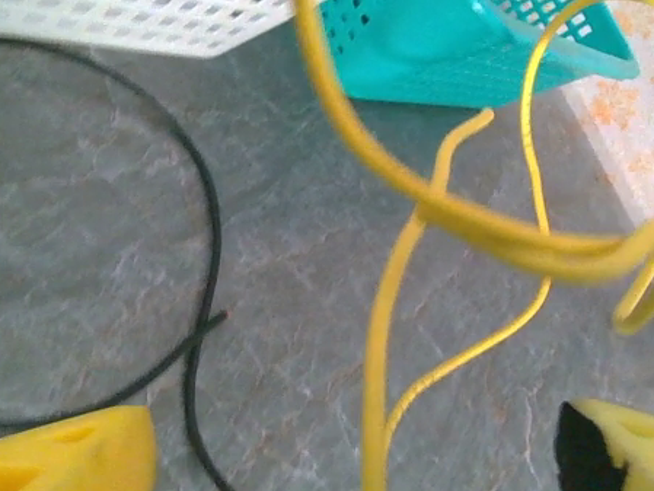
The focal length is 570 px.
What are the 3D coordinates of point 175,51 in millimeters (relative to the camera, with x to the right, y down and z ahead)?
(-63, -81, 238)

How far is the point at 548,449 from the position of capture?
31.5 cm

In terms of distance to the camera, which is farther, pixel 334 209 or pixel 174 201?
pixel 334 209

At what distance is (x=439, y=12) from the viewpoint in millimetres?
239

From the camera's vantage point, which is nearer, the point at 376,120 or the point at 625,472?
the point at 625,472

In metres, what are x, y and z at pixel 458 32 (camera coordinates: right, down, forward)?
(0.057, -0.092, 0.242)

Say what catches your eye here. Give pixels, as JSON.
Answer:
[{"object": "black cable", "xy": [214, 235]}, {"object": "yellow cable", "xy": [500, 235]}]

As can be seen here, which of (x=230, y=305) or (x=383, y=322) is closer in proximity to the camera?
(x=230, y=305)

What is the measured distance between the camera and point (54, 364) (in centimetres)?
16.9

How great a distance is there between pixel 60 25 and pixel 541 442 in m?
0.302

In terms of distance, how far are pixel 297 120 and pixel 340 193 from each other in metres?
0.043

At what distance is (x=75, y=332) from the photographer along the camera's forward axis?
0.176m

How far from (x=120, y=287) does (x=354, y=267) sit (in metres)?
0.114

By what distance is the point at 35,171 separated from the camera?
188 millimetres

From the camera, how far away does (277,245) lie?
0.805 ft

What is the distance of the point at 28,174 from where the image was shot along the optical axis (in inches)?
7.33

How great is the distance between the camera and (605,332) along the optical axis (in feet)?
1.407

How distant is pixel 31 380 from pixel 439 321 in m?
0.195
